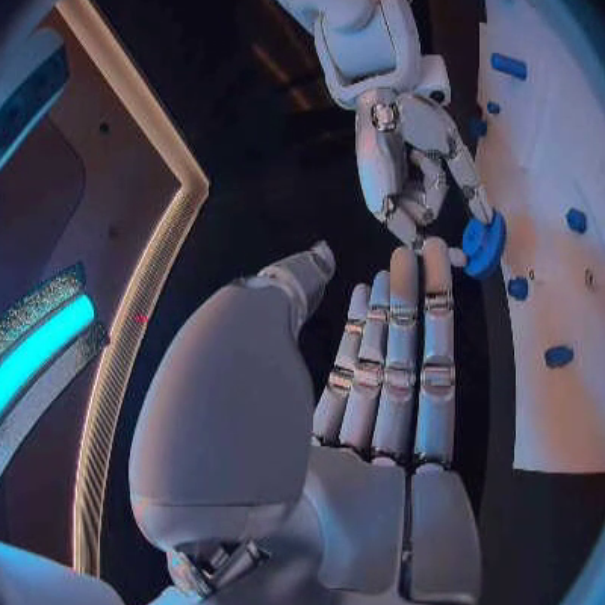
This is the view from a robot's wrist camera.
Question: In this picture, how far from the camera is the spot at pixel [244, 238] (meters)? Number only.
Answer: 1.09

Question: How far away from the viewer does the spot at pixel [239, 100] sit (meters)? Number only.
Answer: 1.18

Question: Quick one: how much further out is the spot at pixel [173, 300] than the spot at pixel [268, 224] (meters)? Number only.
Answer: 0.16

